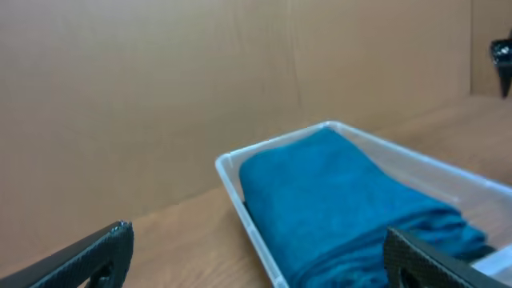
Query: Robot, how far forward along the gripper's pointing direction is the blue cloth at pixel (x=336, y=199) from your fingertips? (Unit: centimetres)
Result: approx. 20.1 centimeters
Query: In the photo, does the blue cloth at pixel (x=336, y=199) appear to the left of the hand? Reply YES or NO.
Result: NO
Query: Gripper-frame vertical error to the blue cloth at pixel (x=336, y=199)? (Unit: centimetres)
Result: down by 14.0 centimeters
